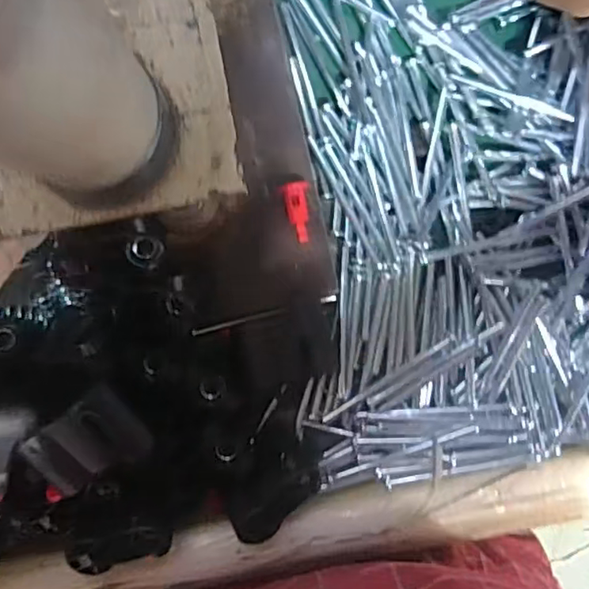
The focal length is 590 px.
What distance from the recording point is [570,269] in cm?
38.3

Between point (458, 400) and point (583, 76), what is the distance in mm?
224

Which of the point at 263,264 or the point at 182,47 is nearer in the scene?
the point at 182,47

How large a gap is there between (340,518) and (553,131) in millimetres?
285

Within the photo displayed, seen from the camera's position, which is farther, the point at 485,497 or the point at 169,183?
the point at 485,497

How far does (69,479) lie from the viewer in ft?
1.10

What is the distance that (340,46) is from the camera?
0.40 metres

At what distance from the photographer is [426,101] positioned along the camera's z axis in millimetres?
401

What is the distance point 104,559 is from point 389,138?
31.8cm

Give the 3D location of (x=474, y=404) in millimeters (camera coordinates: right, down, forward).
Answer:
(117, 71, 383)

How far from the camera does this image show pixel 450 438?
1.243 feet

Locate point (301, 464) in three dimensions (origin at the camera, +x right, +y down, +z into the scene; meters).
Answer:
(0.004, 0.106, 0.370)

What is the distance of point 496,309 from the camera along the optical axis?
38.3 cm

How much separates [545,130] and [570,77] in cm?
3.7

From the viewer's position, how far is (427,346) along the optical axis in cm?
38.8

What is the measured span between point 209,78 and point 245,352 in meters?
0.21

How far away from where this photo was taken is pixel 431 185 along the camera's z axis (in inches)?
15.37

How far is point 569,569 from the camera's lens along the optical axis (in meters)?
1.06

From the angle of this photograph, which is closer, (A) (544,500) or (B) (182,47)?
(B) (182,47)

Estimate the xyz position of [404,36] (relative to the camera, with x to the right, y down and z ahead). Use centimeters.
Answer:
(7.4, -17.4, 40.0)

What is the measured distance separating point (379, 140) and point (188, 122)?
8.68 inches
